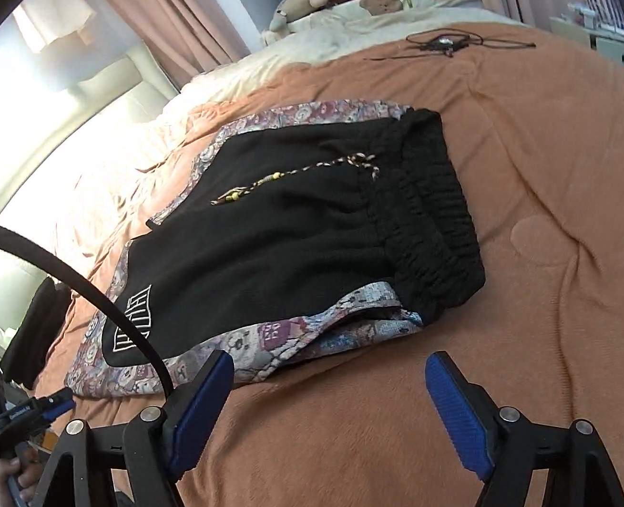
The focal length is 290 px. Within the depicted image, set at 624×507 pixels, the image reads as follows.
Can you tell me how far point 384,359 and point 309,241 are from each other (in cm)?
13.1

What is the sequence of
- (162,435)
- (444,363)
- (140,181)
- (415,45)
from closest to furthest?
(162,435), (444,363), (415,45), (140,181)

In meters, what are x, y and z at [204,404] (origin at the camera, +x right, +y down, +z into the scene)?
(-0.035, 0.047, 0.084)

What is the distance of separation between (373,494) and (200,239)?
33.7 centimetres

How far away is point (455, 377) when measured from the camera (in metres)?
0.084

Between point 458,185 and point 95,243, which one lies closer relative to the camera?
point 458,185

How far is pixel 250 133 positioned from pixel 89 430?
55.8cm

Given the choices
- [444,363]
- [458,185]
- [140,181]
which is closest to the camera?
[444,363]

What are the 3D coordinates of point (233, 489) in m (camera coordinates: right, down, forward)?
(-0.058, 0.162, 0.161)

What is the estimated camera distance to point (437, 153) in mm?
299

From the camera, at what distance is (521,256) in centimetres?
19.6

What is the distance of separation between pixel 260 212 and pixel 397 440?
274 mm

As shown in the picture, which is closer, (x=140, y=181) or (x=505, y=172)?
(x=505, y=172)

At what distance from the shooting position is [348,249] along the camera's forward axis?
254 mm

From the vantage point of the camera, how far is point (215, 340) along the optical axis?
9.78 inches

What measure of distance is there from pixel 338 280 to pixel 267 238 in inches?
4.13

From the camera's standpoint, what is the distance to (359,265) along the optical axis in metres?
0.238

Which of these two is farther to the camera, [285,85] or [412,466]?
[285,85]

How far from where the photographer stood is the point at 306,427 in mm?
176

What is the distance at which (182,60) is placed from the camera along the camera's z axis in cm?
138.9

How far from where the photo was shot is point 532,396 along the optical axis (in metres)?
0.133

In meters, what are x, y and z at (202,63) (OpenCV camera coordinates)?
(-0.625, -1.100, 1.416)

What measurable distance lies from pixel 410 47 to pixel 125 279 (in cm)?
83.6
